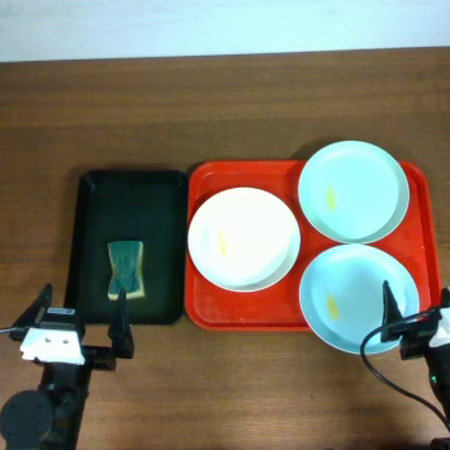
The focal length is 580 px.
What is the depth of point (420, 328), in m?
0.72
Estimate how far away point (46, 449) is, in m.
0.60
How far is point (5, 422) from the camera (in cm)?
59.0
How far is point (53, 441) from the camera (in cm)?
61.6
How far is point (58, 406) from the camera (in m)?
0.62
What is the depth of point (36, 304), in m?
0.73
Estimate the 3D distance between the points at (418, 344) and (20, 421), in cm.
46.8
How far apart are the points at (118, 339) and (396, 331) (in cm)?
34.5
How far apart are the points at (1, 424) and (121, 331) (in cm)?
16.6
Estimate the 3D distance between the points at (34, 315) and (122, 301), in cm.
10.9
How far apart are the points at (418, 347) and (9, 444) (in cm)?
48.6
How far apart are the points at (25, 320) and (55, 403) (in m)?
0.14
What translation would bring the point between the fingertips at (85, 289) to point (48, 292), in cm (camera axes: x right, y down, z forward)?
-4.9, 0.3, 0.0
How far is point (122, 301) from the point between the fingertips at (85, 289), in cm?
5.6
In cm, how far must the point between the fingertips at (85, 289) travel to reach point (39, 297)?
5.7
